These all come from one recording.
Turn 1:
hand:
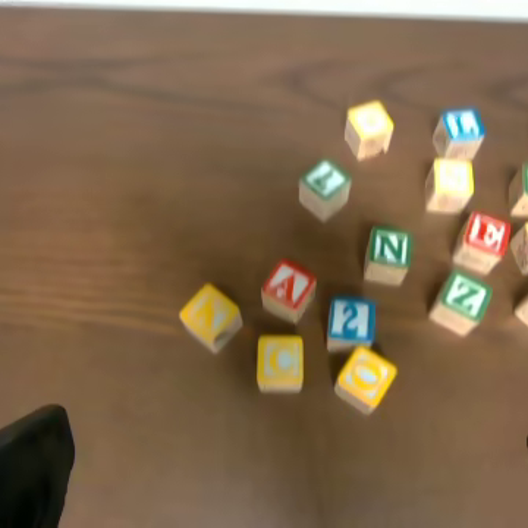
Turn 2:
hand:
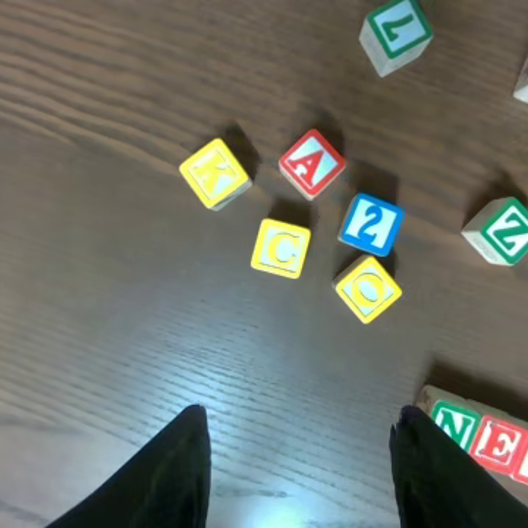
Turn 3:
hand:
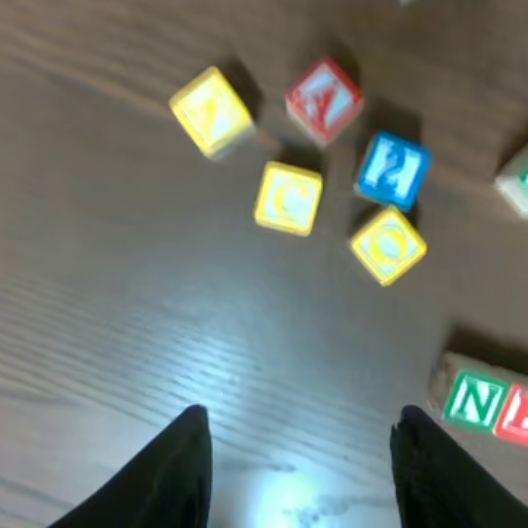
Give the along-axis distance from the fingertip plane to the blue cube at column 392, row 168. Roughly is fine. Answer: Looking down the gripper's axis, the fingertips are behind the blue cube at column 392, row 168 by 167 millimetres.
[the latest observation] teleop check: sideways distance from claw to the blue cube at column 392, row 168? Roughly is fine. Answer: The horizontal offset in the image from the tool tip to the blue cube at column 392, row 168 is 49 millimetres right.
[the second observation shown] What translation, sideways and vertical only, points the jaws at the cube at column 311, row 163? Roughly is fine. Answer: To center the cube at column 311, row 163 on the tool axis, the gripper moves 9 millimetres right and 3 millimetres up.
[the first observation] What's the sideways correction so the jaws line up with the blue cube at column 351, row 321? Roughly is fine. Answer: In the left-right direction, the blue cube at column 351, row 321 is displaced from the claw by 37 millimetres right.
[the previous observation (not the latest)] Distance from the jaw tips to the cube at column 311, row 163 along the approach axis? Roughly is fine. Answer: The cube at column 311, row 163 lies ahead of the gripper tips, along the gripper axis, by 203 millimetres.
